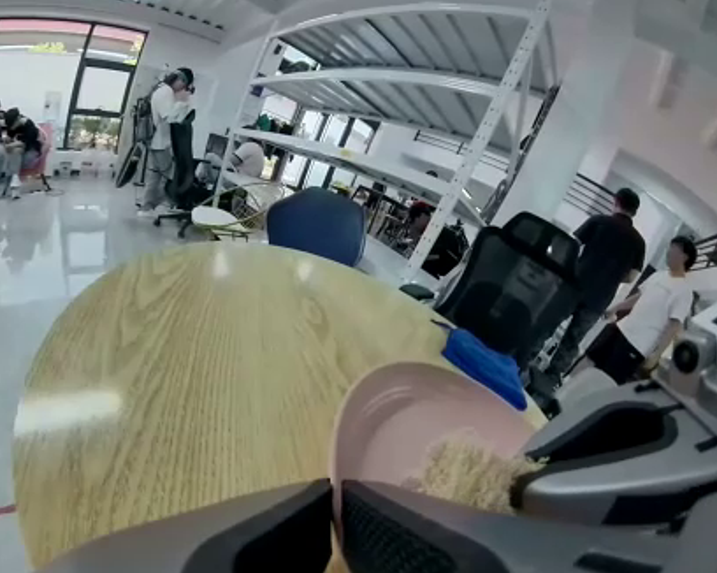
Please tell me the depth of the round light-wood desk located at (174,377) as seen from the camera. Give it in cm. 14.0 cm.
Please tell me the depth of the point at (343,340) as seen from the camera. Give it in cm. 27.3 cm.
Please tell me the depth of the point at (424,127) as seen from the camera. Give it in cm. 168.3 cm.
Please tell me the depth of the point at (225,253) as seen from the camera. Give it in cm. 33.6 cm.
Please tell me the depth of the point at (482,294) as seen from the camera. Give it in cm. 120.4 cm.
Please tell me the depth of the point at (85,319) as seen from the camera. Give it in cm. 13.8 cm.
